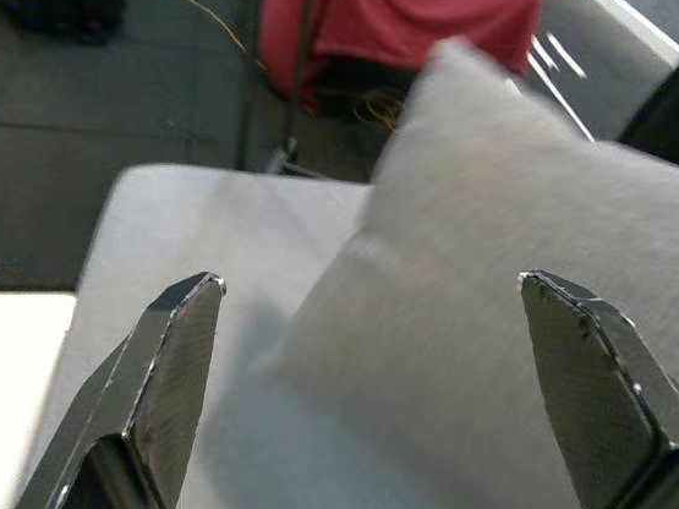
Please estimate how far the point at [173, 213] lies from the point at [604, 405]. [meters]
0.612
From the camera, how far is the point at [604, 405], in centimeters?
7.9
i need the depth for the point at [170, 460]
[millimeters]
80
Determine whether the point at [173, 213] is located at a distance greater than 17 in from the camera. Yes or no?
Yes.
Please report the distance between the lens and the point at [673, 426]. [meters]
0.067
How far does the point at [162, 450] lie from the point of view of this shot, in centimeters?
7.6
